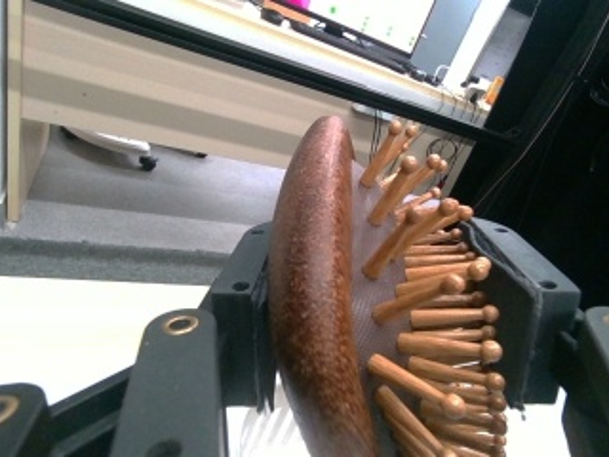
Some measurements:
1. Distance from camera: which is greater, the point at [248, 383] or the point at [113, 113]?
The point at [113, 113].
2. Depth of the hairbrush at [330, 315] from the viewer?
Approximately 6.6 centimeters.
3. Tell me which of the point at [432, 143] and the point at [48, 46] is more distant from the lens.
The point at [432, 143].
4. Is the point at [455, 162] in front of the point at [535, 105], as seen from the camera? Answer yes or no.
No.
